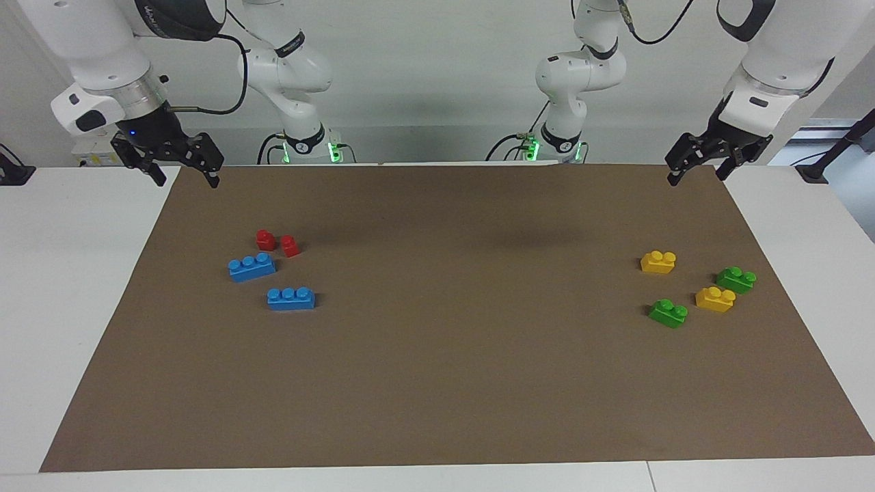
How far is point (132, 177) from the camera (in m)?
1.196
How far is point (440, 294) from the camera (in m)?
0.993
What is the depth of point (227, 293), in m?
0.986
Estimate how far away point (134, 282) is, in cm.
99.5
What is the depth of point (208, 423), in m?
0.821
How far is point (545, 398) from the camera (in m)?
0.860
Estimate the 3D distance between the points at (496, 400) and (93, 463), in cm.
76.4
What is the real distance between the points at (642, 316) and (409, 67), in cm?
126.4
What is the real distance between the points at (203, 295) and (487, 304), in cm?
66.3
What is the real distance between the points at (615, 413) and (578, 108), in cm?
82.6
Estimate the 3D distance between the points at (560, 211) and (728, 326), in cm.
47.1
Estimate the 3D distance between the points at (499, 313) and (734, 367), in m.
0.514
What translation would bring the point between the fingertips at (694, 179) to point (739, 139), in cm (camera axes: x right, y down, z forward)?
-1.2, -3.9, -12.5
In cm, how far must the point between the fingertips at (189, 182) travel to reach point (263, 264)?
30.8
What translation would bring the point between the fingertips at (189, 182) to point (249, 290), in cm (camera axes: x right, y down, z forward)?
-1.5, 21.3, 26.8
